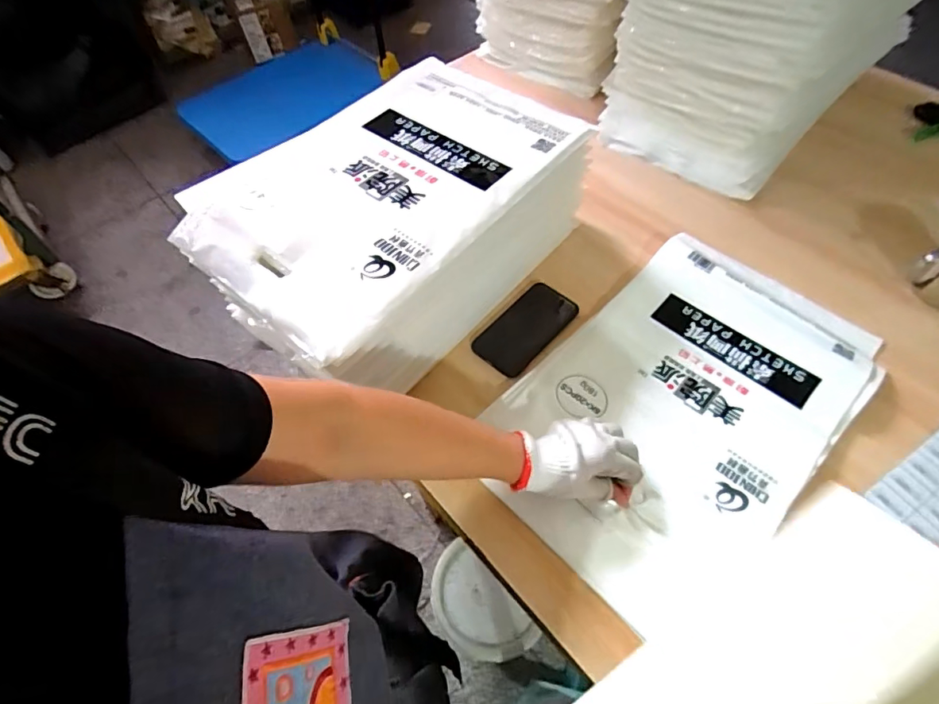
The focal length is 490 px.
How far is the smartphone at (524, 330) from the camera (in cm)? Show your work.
Opposite edges: (559, 292), (489, 364)
Physical size across the view ≈ 13.8 cm
Apparent size = √((559 - 489)² + (364 - 292)²) = 100 px
Distance from the camera = focal length × physical size / apparent size = 490 × 13.8 / 100 = 67.6 cm
